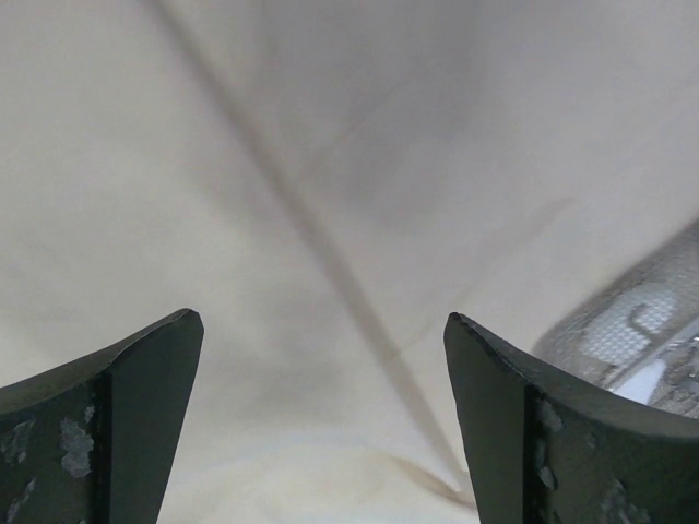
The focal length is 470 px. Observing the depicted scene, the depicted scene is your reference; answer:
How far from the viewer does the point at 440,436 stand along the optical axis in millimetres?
371

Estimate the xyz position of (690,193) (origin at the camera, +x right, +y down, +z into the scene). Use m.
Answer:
(0.248, -0.050, 0.345)

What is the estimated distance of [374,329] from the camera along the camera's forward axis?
1.023 ft

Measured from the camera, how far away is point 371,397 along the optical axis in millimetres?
335

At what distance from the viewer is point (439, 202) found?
28.9 centimetres

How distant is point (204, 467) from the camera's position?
12.49 inches

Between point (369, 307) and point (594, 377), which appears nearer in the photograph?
point (369, 307)

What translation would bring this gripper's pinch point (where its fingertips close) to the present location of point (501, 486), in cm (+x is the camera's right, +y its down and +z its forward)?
(4.1, 2.8, -5.1)

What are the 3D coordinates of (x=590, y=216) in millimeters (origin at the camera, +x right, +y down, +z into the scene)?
(166, -31, 327)

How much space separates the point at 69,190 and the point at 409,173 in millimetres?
180

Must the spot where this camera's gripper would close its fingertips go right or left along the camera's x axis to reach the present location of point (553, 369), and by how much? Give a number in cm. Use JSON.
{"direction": "right", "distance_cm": 5.2}

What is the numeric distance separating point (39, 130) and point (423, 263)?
220mm

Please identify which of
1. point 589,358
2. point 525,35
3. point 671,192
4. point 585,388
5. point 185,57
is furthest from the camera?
point 589,358

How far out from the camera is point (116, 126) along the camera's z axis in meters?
0.22

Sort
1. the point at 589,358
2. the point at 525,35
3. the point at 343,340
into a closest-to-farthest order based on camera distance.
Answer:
the point at 525,35 < the point at 343,340 < the point at 589,358

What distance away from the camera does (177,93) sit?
0.23m

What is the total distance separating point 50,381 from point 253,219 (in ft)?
0.59

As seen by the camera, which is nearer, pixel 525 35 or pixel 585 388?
pixel 585 388

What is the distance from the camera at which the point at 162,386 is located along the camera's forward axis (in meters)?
0.12

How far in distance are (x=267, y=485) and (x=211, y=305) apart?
155mm

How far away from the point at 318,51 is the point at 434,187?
0.334ft

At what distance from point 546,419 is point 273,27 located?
21.4cm

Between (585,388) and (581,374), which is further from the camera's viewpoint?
(581,374)

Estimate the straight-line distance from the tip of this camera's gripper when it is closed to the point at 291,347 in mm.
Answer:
157

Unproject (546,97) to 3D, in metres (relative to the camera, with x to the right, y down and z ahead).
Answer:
(0.117, -0.098, 0.282)

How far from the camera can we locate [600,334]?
377 millimetres

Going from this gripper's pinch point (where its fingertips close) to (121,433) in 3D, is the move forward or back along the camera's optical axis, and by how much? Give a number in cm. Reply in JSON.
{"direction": "back", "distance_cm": 5.4}
